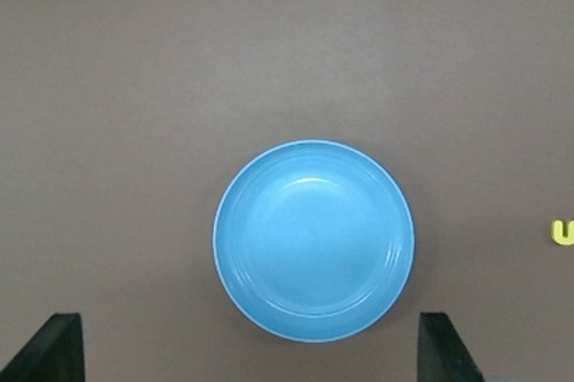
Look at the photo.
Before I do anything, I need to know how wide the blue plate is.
approximately 197 millimeters
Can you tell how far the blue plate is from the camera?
approximately 576 millimeters
